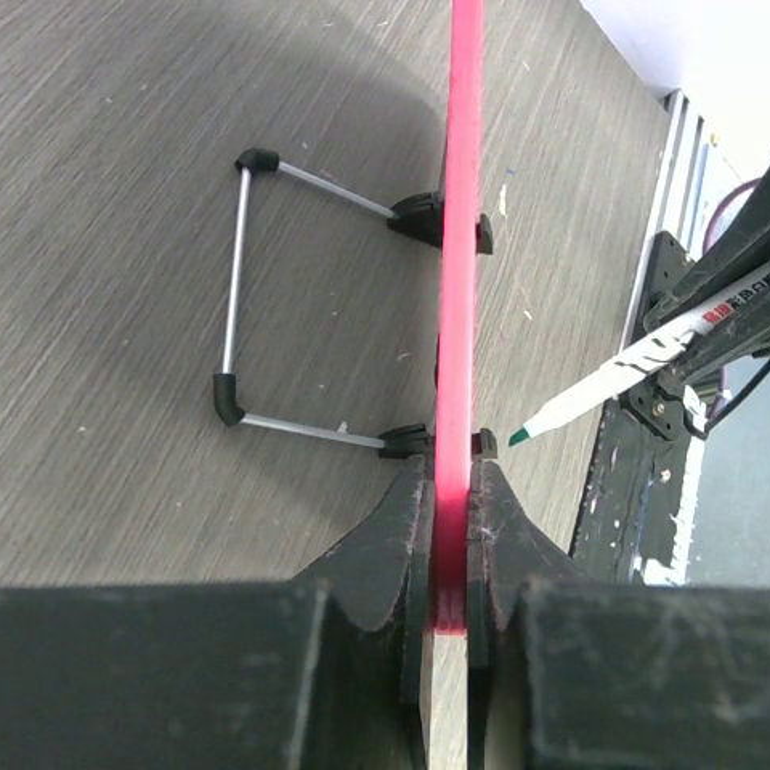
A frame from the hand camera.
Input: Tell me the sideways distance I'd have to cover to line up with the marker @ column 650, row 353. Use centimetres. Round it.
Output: Right 6 cm
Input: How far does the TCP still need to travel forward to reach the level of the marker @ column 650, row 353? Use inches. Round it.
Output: About 2 in
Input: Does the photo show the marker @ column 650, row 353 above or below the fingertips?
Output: Above
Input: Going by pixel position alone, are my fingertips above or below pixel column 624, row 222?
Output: Below
